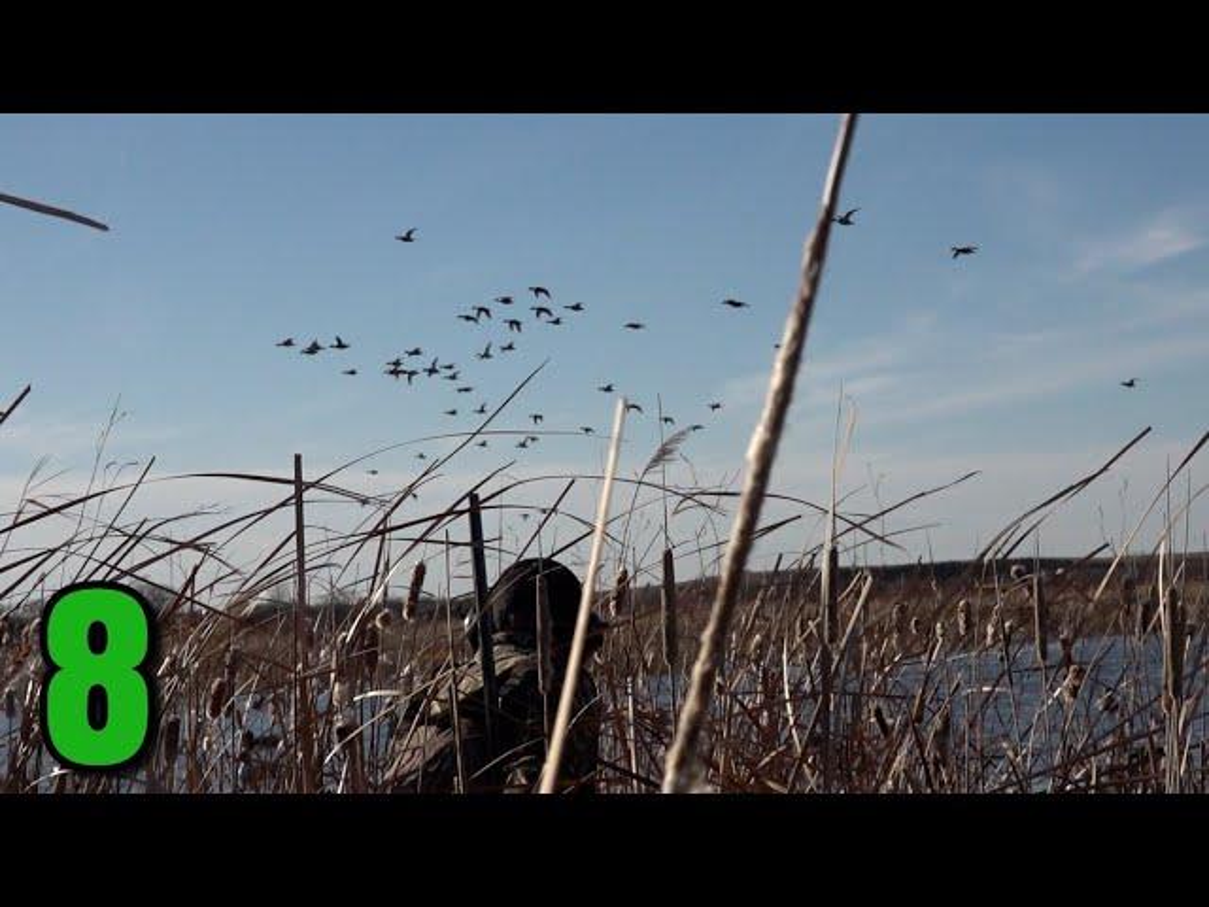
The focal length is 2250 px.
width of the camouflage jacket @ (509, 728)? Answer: about 43.2 centimeters
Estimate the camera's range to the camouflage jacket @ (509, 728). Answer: about 462.2 centimeters
